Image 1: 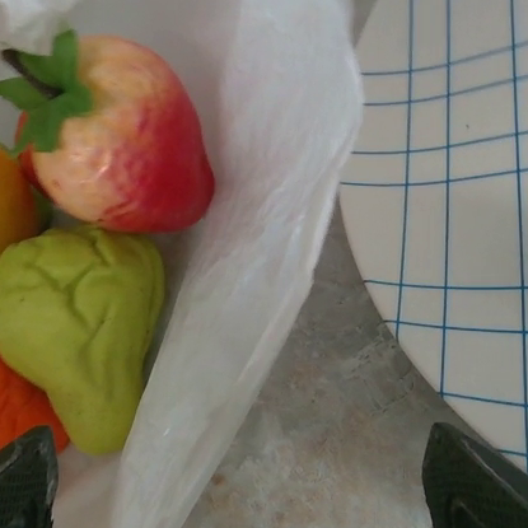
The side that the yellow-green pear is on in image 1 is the left.
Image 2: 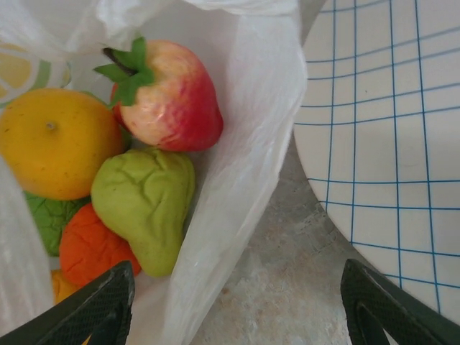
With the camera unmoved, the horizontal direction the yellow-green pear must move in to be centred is right.
